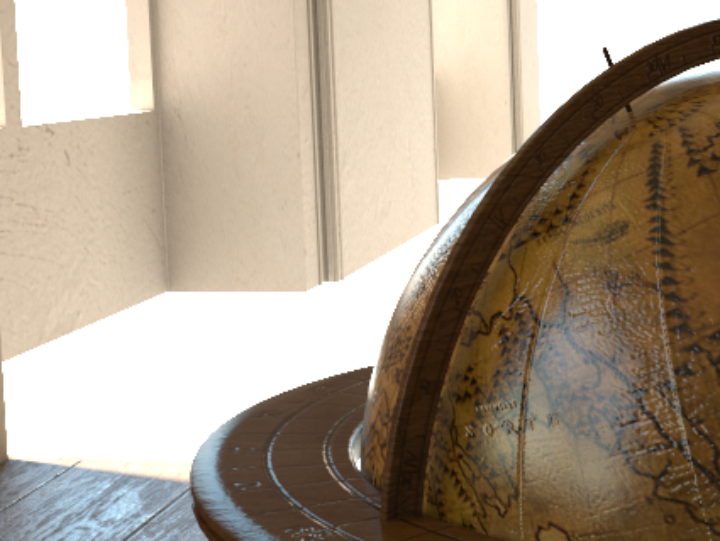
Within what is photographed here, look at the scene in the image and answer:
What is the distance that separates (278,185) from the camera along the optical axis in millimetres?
9136

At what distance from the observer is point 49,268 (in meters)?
7.83

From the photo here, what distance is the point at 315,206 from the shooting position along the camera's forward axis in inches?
370

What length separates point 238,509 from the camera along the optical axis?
57.7 inches

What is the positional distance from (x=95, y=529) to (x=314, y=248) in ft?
15.9

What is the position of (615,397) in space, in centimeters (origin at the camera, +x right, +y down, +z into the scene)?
(22, 11, 131)

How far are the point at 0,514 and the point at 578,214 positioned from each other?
3764 mm

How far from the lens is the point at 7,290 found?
24.2 ft

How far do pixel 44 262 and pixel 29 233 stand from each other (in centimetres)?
23

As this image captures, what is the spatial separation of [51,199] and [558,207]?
6.65m

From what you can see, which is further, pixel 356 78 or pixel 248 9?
pixel 356 78

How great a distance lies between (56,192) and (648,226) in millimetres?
6799

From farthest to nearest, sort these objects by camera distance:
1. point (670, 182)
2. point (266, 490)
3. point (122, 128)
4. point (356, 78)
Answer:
point (356, 78) > point (122, 128) > point (266, 490) > point (670, 182)

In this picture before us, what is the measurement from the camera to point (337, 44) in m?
9.57

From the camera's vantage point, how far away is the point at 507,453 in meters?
1.37

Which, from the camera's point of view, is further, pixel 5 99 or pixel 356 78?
pixel 356 78

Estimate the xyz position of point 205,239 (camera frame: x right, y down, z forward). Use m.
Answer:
(-0.96, -0.19, 9.31)

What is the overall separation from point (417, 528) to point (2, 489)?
3976 millimetres

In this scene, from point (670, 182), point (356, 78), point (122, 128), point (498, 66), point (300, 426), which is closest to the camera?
point (670, 182)

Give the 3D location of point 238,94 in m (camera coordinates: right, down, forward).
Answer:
(-0.75, -1.08, 9.12)

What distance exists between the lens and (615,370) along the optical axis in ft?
4.33

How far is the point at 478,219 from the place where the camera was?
143cm
